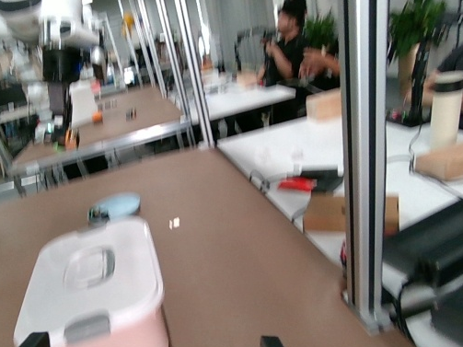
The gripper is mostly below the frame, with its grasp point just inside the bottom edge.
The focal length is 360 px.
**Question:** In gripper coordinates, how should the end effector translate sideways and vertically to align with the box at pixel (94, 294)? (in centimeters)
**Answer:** 12.6 cm left, then 11.7 cm down.

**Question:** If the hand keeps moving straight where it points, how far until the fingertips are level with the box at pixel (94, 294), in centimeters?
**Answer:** 39.9 cm.

